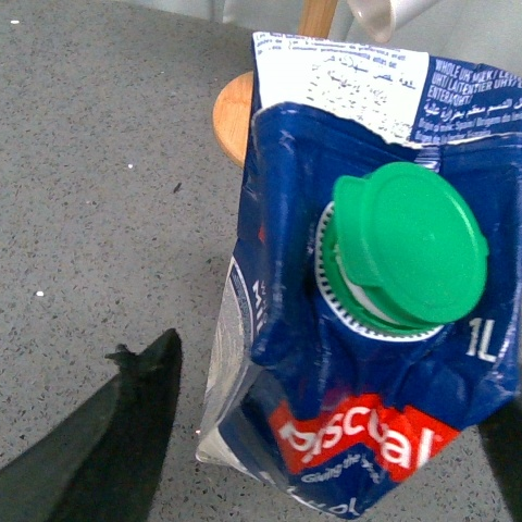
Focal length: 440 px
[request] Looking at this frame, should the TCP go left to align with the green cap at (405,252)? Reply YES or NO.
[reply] NO
